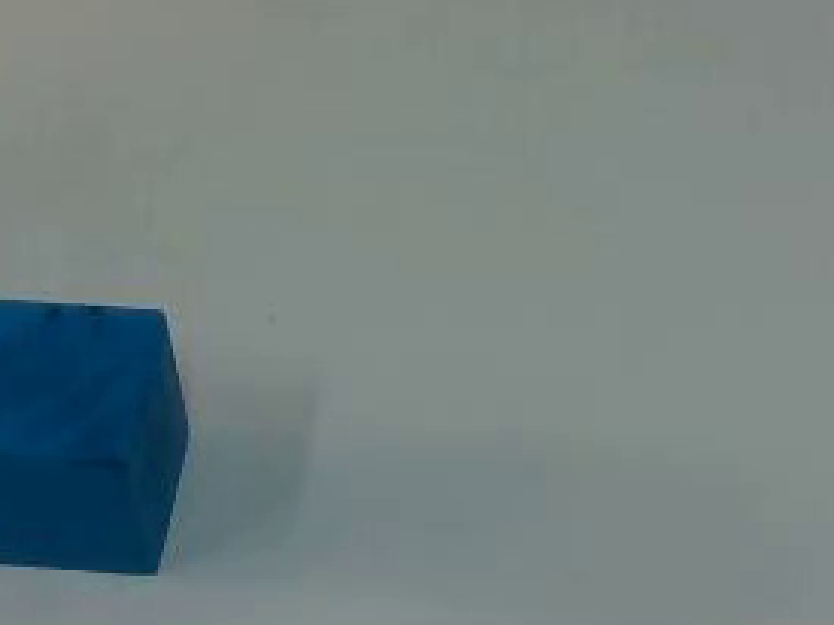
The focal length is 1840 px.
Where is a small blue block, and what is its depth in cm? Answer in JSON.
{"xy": [59, 435], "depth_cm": 43.9}
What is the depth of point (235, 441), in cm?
50.0
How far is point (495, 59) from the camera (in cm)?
59.8
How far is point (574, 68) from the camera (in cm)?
59.4
